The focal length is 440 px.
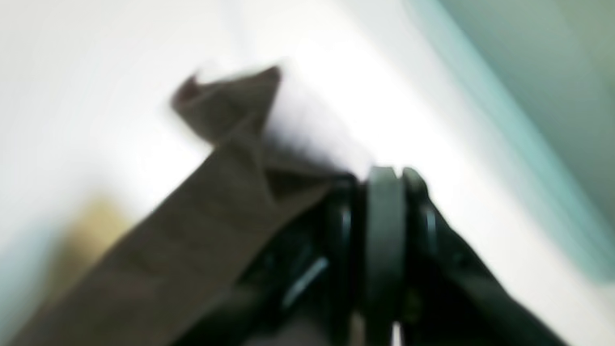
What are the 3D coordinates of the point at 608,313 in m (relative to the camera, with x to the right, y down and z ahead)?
(0.428, 0.198, 0.557)

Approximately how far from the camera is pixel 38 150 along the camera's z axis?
0.283 m

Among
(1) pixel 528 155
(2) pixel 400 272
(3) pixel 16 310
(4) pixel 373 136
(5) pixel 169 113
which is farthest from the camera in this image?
(1) pixel 528 155

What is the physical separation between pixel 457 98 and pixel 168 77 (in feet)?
1.080

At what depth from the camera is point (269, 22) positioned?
406mm

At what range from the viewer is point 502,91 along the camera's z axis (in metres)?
0.574

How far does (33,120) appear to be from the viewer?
288 millimetres

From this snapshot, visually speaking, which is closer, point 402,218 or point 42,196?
point 402,218

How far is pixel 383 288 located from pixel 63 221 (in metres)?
0.240

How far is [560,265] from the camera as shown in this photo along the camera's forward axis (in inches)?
20.80

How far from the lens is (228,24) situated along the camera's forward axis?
383 millimetres

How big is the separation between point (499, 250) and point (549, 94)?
0.747 feet

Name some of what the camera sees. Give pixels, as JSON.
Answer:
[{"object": "t-shirt", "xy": [166, 290]}]

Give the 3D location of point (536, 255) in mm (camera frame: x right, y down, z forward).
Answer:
(285, 101, 507)

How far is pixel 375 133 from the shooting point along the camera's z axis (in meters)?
0.428

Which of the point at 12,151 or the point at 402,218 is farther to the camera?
the point at 12,151

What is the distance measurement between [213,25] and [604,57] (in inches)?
17.16

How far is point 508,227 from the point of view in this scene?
1.617ft
